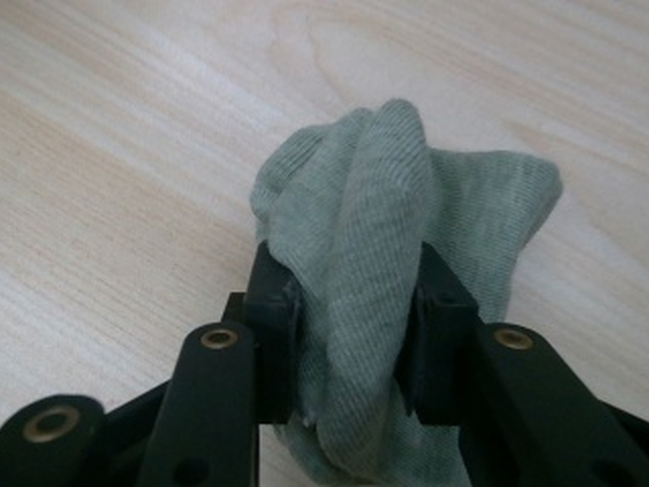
Q: Which has the lower depth value, the bunched grey-green ribbed knit cloth at pixel (402, 234) or pixel (280, 88)? Answer in a sentence.
A: The closer one is the bunched grey-green ribbed knit cloth at pixel (402, 234).
Q: Which has the lower depth value, pixel (94, 226) or pixel (524, 183)? Answer in a sentence.
A: The closer one is pixel (524, 183).
Q: What's the camera's distance to pixel (528, 262) (m)? Tell me briefly.
A: Looks like 0.128 m.
Q: Tell me the distance from the viewpoint to pixel (51, 335). In m, please. Tell me briefly.
A: Somewhere near 0.119 m.
Q: Camera distance of pixel (167, 84) (m)? Tell me briefly.
A: Estimated at 0.136 m.
